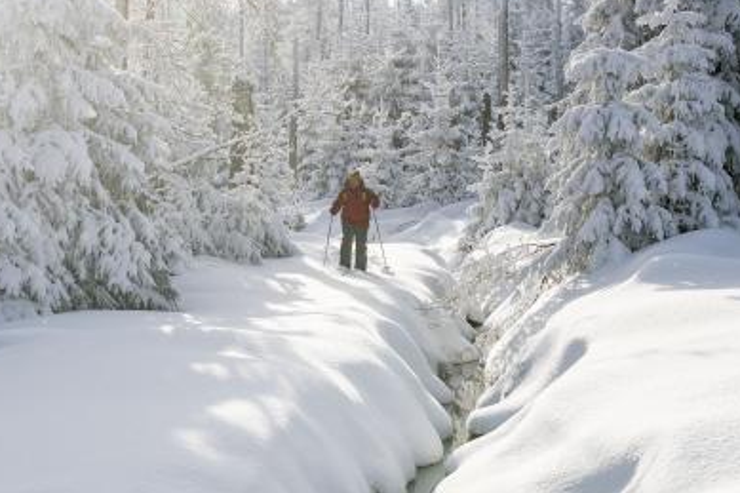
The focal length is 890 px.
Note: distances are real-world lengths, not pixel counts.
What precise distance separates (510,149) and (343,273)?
8704 millimetres

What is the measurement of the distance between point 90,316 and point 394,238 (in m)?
21.8

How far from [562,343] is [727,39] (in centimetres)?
857

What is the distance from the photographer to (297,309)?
503 inches

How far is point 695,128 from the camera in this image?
52.0 feet

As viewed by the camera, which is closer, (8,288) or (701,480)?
(701,480)

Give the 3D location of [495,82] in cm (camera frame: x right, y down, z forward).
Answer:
(668, -875, 4808)

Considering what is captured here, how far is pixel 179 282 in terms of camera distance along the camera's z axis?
1485 centimetres

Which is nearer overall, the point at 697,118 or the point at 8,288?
the point at 8,288

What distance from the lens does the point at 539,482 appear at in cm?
706

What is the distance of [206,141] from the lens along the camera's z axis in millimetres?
17908

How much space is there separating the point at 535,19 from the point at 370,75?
48.3 ft

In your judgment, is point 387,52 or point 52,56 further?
point 387,52

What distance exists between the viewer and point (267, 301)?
13.4m

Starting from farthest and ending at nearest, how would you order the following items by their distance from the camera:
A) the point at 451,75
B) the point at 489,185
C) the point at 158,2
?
the point at 451,75 → the point at 489,185 → the point at 158,2

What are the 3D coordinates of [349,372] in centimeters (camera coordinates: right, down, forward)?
(-23, 132, 951)

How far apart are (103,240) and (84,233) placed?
0.31 meters

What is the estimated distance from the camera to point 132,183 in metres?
12.1

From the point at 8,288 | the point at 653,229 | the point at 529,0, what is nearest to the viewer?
the point at 8,288

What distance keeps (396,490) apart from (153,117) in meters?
6.68

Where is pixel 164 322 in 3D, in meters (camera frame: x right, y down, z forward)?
(-2.47, 0.92, 10.63)

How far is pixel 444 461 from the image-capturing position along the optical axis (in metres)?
9.75

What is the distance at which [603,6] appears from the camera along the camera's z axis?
18717 mm
